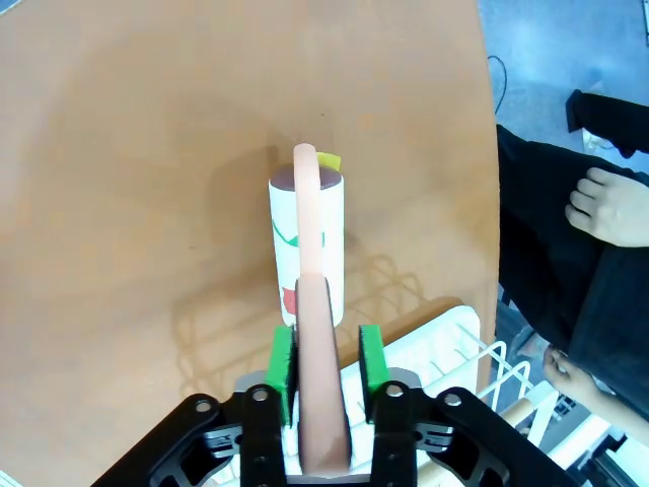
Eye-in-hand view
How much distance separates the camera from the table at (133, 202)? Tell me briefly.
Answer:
The depth is 19.8 cm.
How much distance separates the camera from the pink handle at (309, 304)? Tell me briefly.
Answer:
The depth is 14.7 cm.
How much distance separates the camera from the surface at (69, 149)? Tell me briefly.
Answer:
The depth is 17.0 cm.
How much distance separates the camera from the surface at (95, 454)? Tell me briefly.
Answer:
The depth is 26.1 cm.
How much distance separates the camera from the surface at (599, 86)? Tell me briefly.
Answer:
The depth is 147.8 cm.
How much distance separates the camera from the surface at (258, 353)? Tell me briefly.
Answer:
The depth is 27.8 cm.
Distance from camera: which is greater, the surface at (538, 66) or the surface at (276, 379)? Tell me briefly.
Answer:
I think the surface at (538, 66).
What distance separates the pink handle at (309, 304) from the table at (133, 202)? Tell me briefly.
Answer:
~12.9 cm
